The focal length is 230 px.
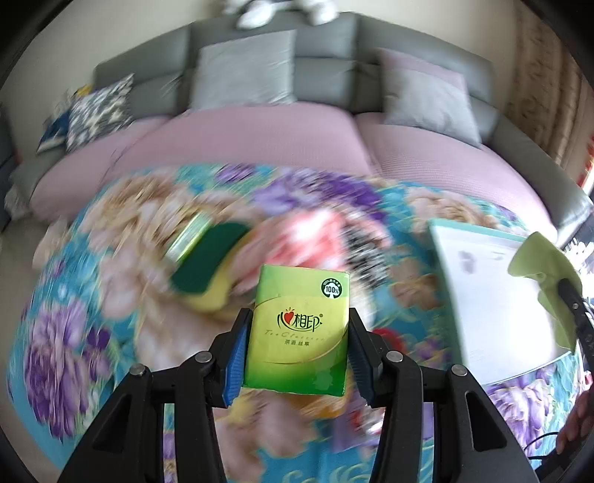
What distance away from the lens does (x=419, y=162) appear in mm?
461

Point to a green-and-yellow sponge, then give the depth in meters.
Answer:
(208,275), 0.193 meters

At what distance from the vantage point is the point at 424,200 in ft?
1.152

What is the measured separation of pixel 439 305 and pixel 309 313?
8.31 inches

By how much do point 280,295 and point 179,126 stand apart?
0.729 meters

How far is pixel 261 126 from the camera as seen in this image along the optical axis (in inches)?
20.60

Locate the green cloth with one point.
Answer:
(542, 268)

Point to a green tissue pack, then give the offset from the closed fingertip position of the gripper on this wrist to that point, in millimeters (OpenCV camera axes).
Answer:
(299,330), offset (2, -1, -31)

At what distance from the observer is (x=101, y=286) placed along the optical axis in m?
0.228

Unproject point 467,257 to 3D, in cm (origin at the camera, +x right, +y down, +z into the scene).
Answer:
(25.7, 0.2, 27.1)

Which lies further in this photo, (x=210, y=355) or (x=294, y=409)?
(x=294, y=409)

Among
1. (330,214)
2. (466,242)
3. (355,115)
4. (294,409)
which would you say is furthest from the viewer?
(355,115)

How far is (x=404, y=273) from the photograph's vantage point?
259 mm

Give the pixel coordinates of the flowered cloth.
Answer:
(74, 334)

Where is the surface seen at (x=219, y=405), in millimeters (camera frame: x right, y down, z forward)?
(-26, 50, 62)

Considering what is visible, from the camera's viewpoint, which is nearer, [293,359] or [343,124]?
[293,359]

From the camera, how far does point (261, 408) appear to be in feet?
0.554

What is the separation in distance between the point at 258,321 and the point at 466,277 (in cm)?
29.3

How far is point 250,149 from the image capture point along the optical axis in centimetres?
44.9

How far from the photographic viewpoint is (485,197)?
1.343 ft

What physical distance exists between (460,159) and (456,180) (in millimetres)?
134
